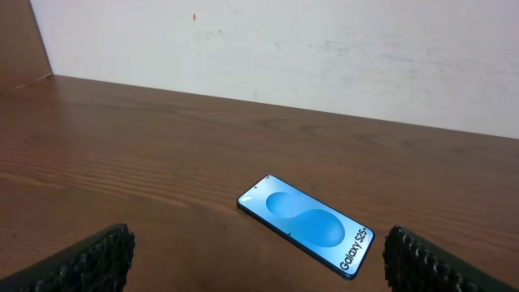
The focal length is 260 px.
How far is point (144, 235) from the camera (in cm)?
27.6
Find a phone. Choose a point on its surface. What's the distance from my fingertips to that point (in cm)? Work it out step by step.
Where the fingertips would meet: at (258, 239), depth ≈ 9.5 cm
Phone: at (330, 236), depth ≈ 29.5 cm
Forward = object depth − fingertip depth = 29.5 − 9.5 = 20.0 cm
Right of the fingertips ≈ 7.9 cm
Down from the fingertips ≈ 6.7 cm
Straight-line distance = √(forward² + right² + down²) = √(20.0² + 7.9² + 6.7²) = 22.5 cm
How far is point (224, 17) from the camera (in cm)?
52.1
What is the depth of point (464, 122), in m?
0.597
